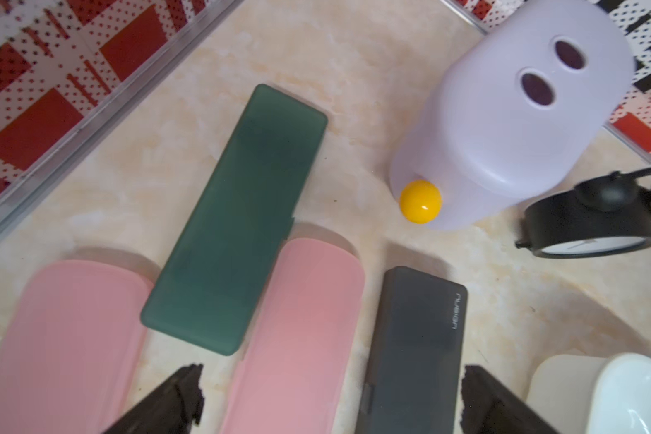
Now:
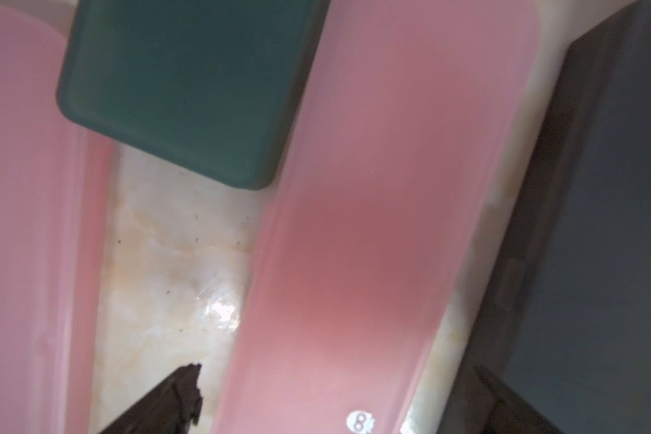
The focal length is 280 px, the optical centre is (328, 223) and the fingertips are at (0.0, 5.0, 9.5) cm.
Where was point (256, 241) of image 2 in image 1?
[229, 382]
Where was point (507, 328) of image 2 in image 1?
[365, 425]
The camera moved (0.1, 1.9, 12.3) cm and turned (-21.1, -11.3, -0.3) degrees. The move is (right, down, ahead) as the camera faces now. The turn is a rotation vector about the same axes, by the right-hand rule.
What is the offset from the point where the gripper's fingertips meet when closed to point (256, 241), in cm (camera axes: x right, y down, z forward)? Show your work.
Same point in image 1: (229, 382)
Lens distortion: small, but non-square pixels can throw off triangulation
Depth ≈ 12.1 cm
Right of the camera = (x − centre x) × depth / focal length = (256 − 328) × 12.1 / 280 = -3.1 cm
Down from the camera = (y − centre y) × depth / focal length = (241 − 223) × 12.1 / 280 = 0.8 cm
From the fingertips = (right, down, depth) − fingertips = (-3.1, 0.8, 12.1) − (0.0, 5.0, 9.5) = (-3.1, -4.2, 2.6) cm
Between the fingers? no
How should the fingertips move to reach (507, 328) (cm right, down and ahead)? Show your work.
Same point in image 1: (365, 425)
Lens distortion: small
With the camera's turn undone = (365, 425) rotated by (21.1, 11.3, 0.3) degrees = (412, 301)
Parallax in x = 412 − 507 = -95 px
Pixels from centre = 412 − 328 = 84 px
Depth = (focal length × move right − pixels from centre × move ahead) / parallax = (280 × 0.1 − 84 × 12.3) / (-95) = (28 − 1033.2) / (-95) = -1005.2 / (-95) = 10.6 cm
Right of the camera ≈ 6.8 cm
Down from the camera ≈ 3.7 cm
From the fingertips = (right, down, depth) − fingertips = (6.8, 3.7, 10.6) − (0.0, 5.0, 9.5) = (6.8, -1.3, 1.1) cm
Between the fingers? no
